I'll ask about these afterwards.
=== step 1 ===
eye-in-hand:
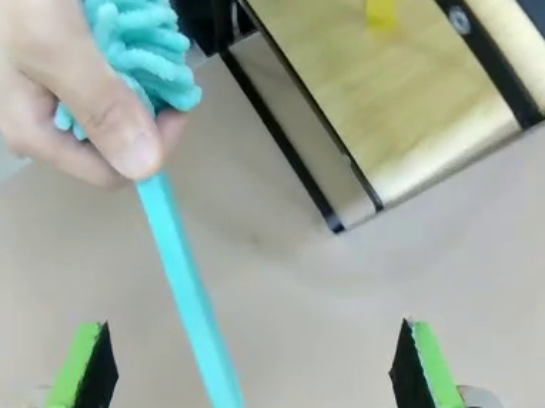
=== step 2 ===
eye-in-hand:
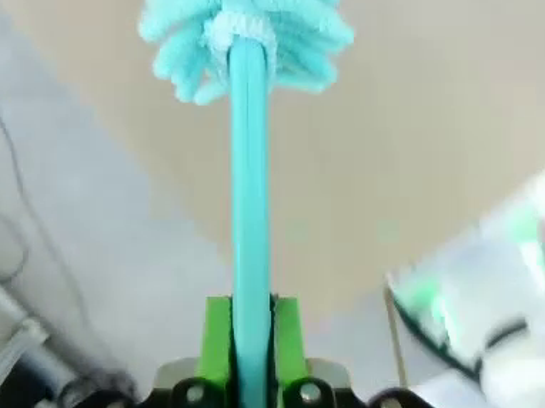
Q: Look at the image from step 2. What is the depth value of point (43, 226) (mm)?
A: around 1605mm
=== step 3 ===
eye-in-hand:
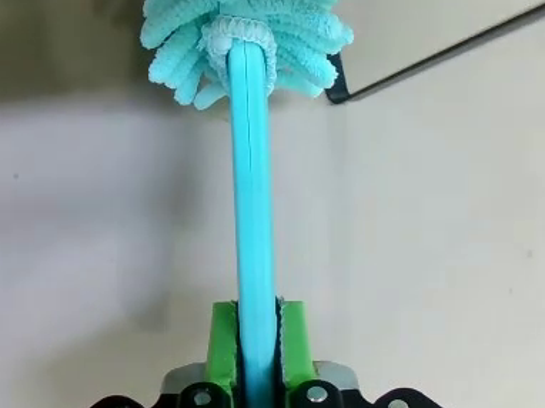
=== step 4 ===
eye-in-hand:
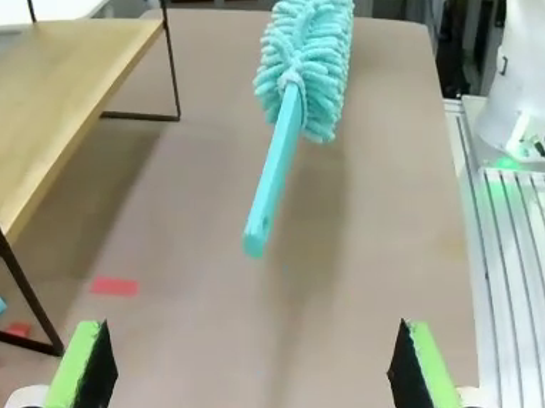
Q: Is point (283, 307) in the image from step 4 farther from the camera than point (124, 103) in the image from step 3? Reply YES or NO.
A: YES
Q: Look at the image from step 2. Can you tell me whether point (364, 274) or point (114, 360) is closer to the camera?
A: point (364, 274)
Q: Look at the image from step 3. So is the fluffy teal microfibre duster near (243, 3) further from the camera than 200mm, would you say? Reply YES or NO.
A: NO
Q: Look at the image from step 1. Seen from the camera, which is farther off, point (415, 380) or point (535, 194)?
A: point (535, 194)
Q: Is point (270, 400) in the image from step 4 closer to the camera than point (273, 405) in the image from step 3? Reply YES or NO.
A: NO
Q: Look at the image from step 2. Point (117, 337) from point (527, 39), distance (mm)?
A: around 1676mm
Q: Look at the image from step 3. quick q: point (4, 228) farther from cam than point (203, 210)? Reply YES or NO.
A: NO
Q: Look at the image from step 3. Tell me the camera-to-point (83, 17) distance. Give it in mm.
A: around 194mm
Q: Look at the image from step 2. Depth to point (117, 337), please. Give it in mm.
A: around 1770mm
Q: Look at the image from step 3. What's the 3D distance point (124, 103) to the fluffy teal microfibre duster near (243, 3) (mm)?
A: around 87mm
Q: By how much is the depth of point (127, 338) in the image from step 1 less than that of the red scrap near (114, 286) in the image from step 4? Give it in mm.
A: 82mm
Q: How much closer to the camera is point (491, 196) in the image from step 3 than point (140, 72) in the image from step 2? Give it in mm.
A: 214mm
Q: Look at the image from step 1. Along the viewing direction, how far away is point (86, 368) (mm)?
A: around 115mm
